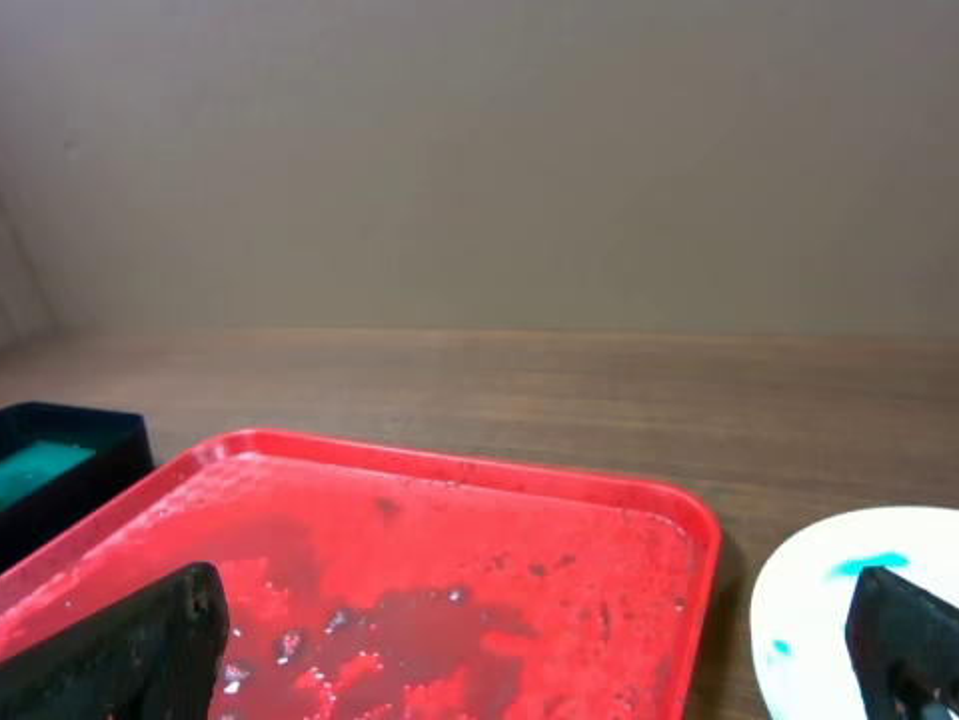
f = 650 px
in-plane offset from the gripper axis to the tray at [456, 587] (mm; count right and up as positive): [-45, -188]
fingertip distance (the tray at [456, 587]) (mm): 276
